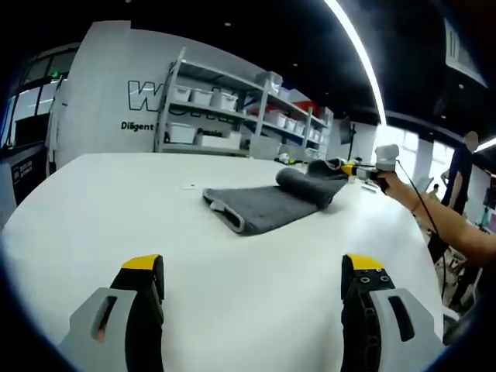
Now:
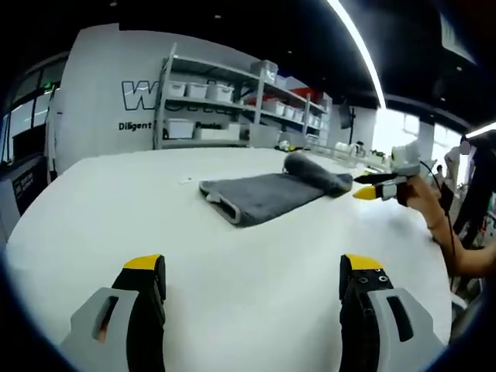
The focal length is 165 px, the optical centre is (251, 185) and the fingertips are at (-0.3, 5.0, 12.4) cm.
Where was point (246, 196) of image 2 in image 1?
[250, 207]
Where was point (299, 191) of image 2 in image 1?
[298, 204]
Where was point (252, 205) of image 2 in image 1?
[256, 215]
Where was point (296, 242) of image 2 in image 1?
[295, 253]
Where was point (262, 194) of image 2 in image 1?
[264, 205]
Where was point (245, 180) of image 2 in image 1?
[248, 191]
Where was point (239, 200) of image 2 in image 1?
[243, 210]
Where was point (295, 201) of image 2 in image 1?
[295, 214]
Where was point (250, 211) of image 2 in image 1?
[254, 222]
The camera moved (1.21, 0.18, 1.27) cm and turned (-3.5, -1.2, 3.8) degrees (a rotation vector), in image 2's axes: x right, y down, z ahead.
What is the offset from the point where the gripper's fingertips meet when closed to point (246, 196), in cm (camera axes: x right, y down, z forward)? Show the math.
In image 1: (250, 207)
Lens distortion: small
Corrected for the turn = (250, 207) rotated by (3.5, 1.2, -3.8) degrees = (255, 197)
Parallax in x = 255 - 246 = 9 px, too small to triangulate
Depth by eye ≈ 29.3 cm
Right of the camera = (x - centre x) · depth / focal length = (246 - 251) · 29.3 / 165 = -0.9 cm
Down from the camera = (y - centre y) · depth / focal length = (196 - 185) · 29.3 / 165 = 2.0 cm
Offset = (right, down, depth) - fingertips = (-0.9, 2.0, 29.3) - (-0.3, 5.0, 12.4) = (-0.6, -3.0, 16.9) cm
Is that point where the fingertips would close? no
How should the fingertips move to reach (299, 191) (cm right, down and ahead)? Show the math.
In image 1: (298, 204)
Lens distortion: small
Corrected for the turn = (298, 204) rotated by (3.5, 1.2, -3.8) degrees = (302, 191)
Parallax in x = 302 - 299 = 3 px, too small to triangulate
Depth by eye ≈ 36.2 cm
Right of the camera ≈ 10.9 cm
Down from the camera ≈ 1.3 cm
Offset = (right, down, depth) - fingertips = (10.9, 1.3, 36.2) - (-0.3, 5.0, 12.4) = (11.2, -3.7, 23.8) cm
Is that point where the fingertips would close? no
